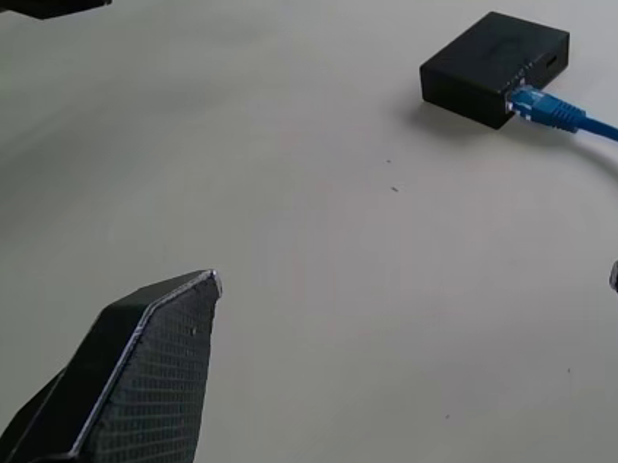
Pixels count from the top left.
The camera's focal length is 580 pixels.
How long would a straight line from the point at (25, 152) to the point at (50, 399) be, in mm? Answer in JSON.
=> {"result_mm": 298}
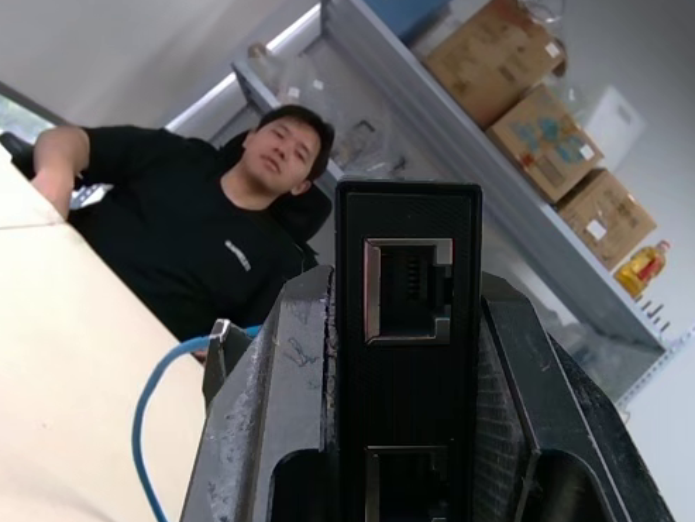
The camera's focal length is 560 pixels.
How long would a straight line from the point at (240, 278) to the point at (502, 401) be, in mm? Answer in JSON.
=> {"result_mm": 1033}
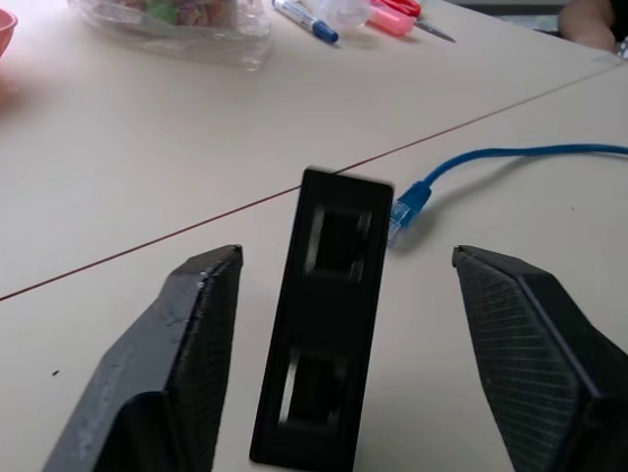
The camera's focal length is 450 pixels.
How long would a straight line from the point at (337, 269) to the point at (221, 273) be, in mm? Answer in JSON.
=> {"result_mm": 22}
